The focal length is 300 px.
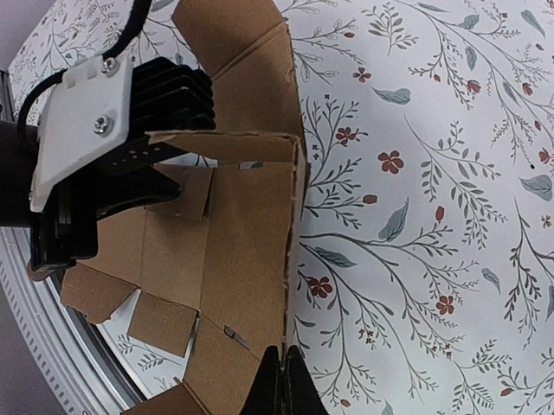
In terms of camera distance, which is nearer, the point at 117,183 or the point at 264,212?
the point at 117,183

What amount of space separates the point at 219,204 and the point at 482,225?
18.5cm

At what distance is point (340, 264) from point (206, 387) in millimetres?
133

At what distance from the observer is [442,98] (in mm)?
181

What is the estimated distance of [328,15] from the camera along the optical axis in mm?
205

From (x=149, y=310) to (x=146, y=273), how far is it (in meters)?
0.03

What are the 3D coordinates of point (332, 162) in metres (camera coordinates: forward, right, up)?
(0.196, 0.037, 0.029)

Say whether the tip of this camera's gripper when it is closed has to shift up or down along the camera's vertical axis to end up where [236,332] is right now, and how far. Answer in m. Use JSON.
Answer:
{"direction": "down", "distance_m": 0.026}

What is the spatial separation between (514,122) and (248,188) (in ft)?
0.67

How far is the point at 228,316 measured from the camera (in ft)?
0.59

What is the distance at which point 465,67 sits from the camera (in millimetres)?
178

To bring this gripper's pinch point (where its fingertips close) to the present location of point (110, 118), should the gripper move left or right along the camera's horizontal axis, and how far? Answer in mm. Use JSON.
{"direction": "left", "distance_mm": 55}

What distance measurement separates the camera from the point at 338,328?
0.18 m

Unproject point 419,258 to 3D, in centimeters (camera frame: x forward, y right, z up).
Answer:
(17.7, 9.3, -3.4)

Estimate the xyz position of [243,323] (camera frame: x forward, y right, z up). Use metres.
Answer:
(0.167, -0.021, -0.071)

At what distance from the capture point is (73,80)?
8.8 centimetres

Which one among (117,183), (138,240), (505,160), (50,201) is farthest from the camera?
(138,240)

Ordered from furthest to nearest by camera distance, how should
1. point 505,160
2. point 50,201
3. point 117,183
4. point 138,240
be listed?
point 138,240, point 505,160, point 117,183, point 50,201

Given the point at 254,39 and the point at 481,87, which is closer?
the point at 254,39

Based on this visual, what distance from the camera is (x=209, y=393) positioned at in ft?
0.59

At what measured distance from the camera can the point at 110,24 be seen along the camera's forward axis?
0.27 meters

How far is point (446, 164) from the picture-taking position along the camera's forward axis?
0.583ft

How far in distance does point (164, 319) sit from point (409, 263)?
0.18 metres

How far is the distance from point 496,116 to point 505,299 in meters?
0.13

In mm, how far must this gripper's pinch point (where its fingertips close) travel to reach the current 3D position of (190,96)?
93

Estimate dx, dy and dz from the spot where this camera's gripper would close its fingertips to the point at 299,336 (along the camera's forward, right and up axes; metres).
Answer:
(0.097, 0.013, -0.038)

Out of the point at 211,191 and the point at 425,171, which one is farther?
the point at 211,191
